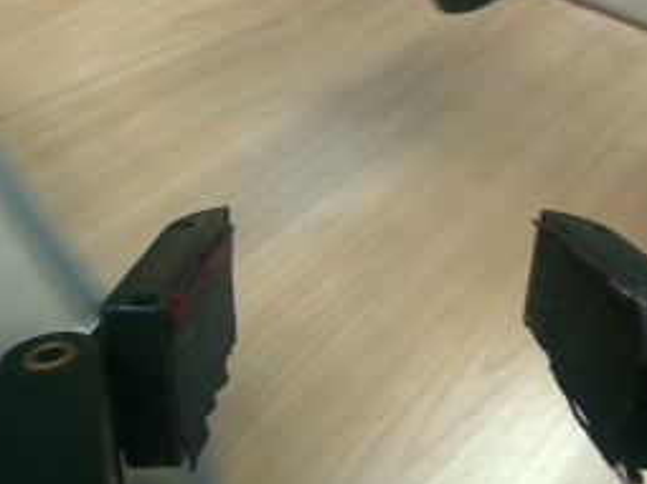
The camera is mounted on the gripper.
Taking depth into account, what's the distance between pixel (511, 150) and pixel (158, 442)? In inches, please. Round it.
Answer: That's roughly 10 inches.
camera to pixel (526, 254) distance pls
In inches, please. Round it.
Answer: Estimated at 10 inches.
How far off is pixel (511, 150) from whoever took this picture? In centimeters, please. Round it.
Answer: Its depth is about 28 centimeters.
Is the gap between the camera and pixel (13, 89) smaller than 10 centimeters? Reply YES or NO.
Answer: NO.
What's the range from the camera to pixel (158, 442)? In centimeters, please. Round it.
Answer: Its depth is about 8 centimeters.
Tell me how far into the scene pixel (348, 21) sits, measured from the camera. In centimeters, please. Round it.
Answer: Maybe 30 centimeters.
